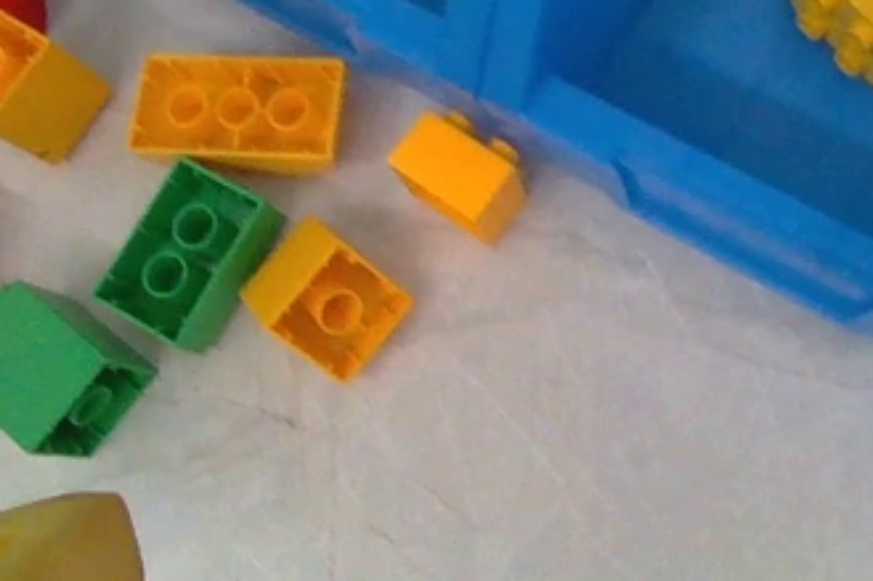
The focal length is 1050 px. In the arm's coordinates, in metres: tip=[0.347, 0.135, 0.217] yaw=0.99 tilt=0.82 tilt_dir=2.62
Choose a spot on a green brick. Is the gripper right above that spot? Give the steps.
Green brick: pixel (35, 364)
Where the gripper would land: (606, 543)
Gap right in the image ≈ -0.154 m
Gap up in the image ≈ 0.046 m
Image right, in the arm's axes = (cos(yaw), sin(yaw)) = (cos(0.99), sin(0.99)) = (0.549, 0.836)
Image up, in the arm's axes = (-sin(yaw), cos(yaw)) = (-0.836, 0.549)
Move = gap right * image right + gap up * image up = -0.154 * (0.549, 0.836) + 0.046 * (-0.836, 0.549) = (-0.123, -0.103) m
Target = tip + move = (0.347, 0.135) + (-0.123, -0.103) = (0.224, 0.032) m
Length of the move = sqrt((-0.123)^2 + (-0.103)^2) = 0.160 m
Lined up (within 0.02 m)? 0.160 >= 0.02, so no
